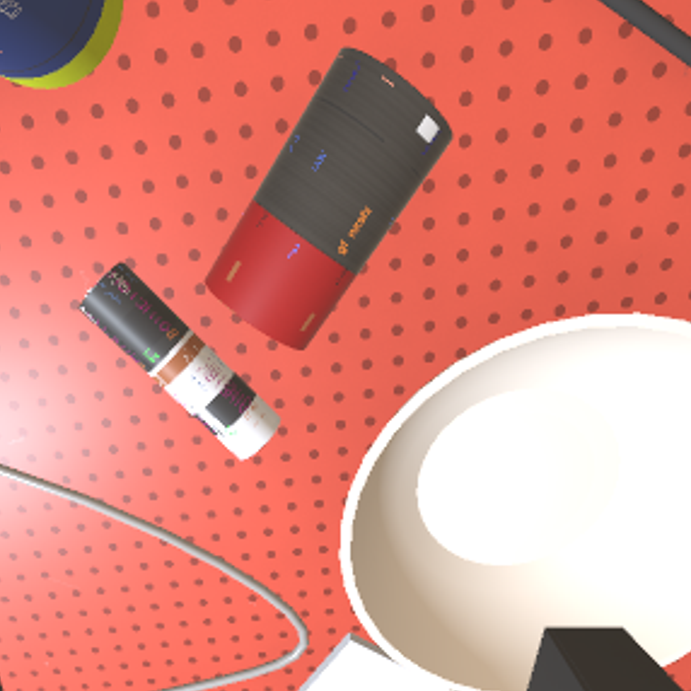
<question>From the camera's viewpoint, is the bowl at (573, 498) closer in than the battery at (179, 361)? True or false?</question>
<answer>false</answer>
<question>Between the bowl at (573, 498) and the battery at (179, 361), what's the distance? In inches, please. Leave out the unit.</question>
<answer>5.4</answer>
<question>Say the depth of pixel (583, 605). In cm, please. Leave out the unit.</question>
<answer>19.5</answer>
